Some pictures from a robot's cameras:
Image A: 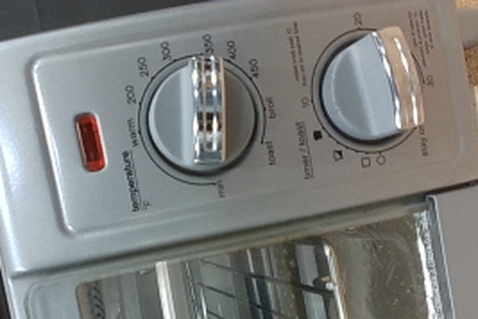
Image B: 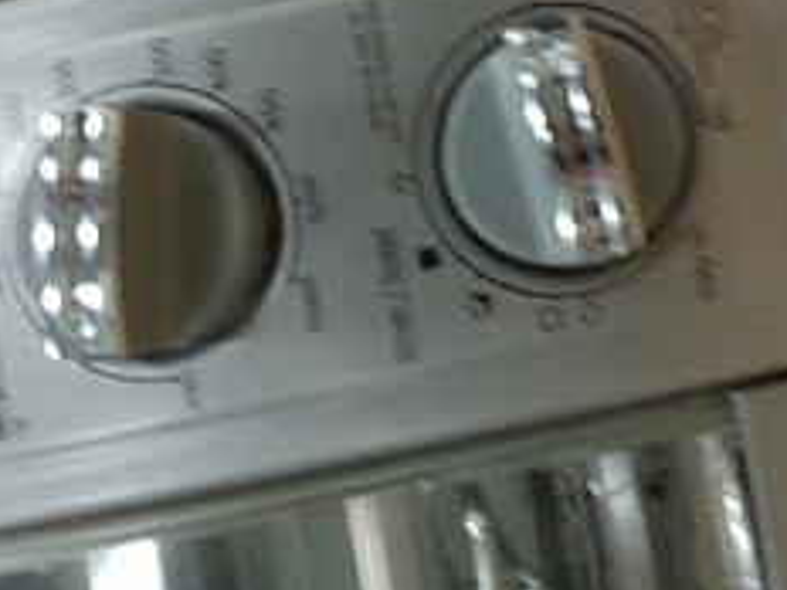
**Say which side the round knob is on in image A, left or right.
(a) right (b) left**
(a)

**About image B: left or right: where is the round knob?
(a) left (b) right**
(a)

